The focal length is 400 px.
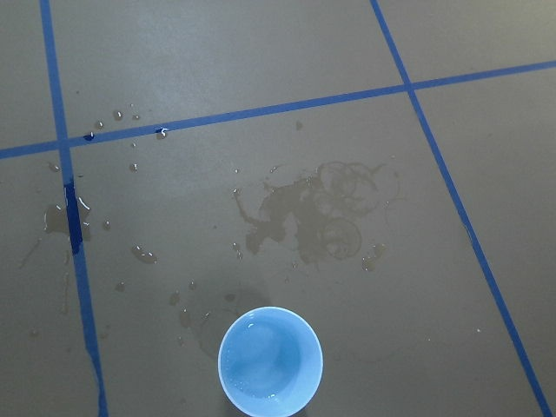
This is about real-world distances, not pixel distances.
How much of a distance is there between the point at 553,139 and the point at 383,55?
9.76 inches

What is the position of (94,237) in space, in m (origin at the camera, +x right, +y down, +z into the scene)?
(-0.174, 0.029, 0.379)

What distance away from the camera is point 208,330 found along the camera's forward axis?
37.0cm

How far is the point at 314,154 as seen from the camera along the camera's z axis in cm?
44.9

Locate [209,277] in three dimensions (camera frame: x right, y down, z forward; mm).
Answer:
(-66, 68, 386)

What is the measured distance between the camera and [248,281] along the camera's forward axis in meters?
0.391

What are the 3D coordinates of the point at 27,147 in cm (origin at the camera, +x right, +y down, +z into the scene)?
(-24.7, -5.9, 39.4)

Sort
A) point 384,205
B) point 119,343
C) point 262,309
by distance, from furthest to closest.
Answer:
point 384,205 > point 119,343 > point 262,309

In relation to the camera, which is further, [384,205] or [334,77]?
[334,77]

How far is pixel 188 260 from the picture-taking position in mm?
387

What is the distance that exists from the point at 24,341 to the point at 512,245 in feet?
1.649

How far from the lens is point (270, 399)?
335 millimetres

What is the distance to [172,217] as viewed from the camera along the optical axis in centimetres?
39.8

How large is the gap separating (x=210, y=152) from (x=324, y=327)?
21.4 cm

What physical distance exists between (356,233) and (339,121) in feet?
0.444

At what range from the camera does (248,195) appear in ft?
1.376

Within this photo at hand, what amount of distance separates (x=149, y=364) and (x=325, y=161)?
0.885ft

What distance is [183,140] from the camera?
1.398ft

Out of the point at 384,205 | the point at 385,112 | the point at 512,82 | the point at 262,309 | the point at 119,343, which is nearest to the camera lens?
the point at 262,309

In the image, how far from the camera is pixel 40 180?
0.386m

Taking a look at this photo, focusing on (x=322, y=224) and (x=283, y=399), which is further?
(x=322, y=224)

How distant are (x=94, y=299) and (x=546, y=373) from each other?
0.458 meters

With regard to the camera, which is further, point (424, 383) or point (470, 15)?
point (470, 15)
